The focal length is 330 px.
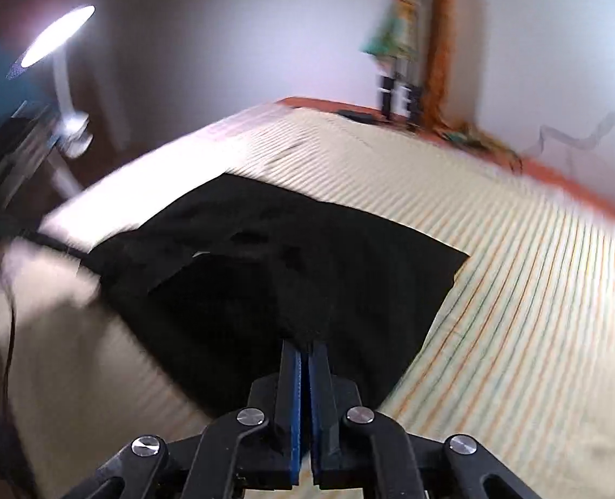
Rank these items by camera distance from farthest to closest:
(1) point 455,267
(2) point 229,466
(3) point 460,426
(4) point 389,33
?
(4) point 389,33, (1) point 455,267, (3) point 460,426, (2) point 229,466

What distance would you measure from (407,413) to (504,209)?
0.28m

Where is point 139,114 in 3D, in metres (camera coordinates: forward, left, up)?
(1.184, 0.694, 0.578)

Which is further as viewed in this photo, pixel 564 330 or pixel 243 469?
pixel 564 330

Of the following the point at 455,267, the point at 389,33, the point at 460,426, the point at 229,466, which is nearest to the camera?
the point at 229,466

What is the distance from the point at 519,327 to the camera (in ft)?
0.73

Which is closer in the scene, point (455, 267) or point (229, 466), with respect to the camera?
point (229, 466)

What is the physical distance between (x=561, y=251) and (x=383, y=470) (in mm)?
353

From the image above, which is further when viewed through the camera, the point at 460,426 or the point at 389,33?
the point at 389,33

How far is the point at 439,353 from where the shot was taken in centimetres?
21.8

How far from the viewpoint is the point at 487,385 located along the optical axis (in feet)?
0.63

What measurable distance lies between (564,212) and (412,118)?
0.873 ft

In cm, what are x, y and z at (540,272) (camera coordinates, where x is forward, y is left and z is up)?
(26.6, -22.8, -1.9)

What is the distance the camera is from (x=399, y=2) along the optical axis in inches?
13.78

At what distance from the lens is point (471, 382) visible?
0.20m

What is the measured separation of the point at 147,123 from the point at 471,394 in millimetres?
1393

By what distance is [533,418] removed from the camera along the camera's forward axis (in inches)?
6.52

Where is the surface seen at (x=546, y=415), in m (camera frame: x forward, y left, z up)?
(0.165, -0.169, -0.111)

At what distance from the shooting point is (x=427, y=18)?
1.174ft

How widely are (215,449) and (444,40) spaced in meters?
0.51

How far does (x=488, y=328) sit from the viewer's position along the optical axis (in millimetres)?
228

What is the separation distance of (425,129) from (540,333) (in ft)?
1.19

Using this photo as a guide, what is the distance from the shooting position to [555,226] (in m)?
0.32
